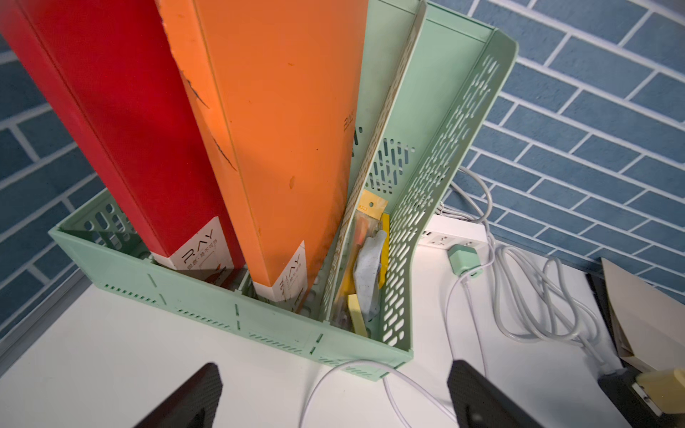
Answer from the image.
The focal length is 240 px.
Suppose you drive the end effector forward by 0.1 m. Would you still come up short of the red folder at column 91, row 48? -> no
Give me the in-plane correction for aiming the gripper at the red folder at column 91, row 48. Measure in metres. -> 0.122 left / 0.110 up
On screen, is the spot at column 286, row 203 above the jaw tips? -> yes
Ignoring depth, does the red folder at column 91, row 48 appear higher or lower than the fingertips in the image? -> higher
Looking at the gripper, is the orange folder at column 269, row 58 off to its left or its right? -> left
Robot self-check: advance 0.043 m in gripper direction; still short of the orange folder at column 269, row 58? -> yes
